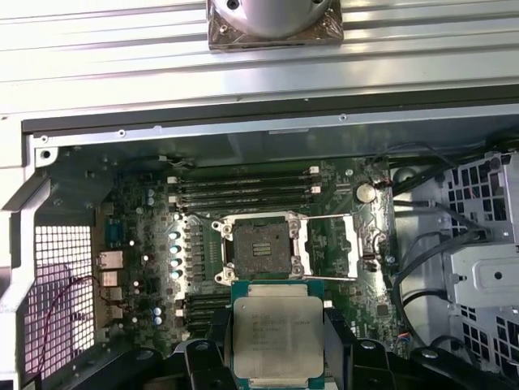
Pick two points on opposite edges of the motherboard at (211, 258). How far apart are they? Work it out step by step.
Actual size: about 29.9 cm
Edge pixels: (99, 262), (393, 252)
Apparent size = sqrt((393 - 99)^2 + (262 - 252)^2) = 294 px
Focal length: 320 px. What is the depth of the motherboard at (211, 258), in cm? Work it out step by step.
Distance = focal length * actual size / apparent size = 320 * 29.9 / 294 = 32.5 cm
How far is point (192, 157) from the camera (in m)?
0.326
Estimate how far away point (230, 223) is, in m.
0.341
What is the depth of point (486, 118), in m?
0.202
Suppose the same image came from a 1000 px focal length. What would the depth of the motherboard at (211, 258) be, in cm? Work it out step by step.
Distance = focal length * actual size / apparent size = 1000 * 29.9 / 294 = 101.7 cm
